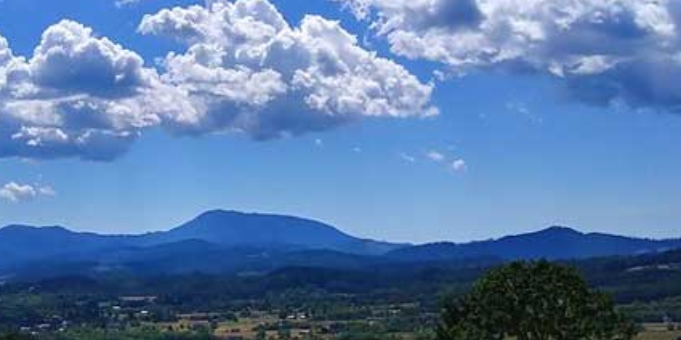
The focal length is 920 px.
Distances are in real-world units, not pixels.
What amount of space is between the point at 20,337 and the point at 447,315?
23.0 metres

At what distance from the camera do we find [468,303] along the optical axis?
33.8 metres

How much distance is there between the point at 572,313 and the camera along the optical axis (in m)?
28.6

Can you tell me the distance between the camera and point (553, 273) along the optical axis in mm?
29402

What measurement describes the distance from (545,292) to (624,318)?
2626 mm

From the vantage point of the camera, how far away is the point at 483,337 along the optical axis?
30.4 meters

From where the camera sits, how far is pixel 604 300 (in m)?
29.2

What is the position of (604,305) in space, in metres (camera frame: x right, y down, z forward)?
(8.02, 4.14, 29.08)

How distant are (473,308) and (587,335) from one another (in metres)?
4.40

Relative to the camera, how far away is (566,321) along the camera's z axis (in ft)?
93.4

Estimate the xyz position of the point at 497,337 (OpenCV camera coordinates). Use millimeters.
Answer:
(5025, 5407, 30340)

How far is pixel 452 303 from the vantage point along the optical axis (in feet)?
151

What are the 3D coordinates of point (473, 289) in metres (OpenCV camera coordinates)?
(4.62, 4.19, 32.88)

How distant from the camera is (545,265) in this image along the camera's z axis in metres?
30.1

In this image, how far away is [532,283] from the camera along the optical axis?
2955cm
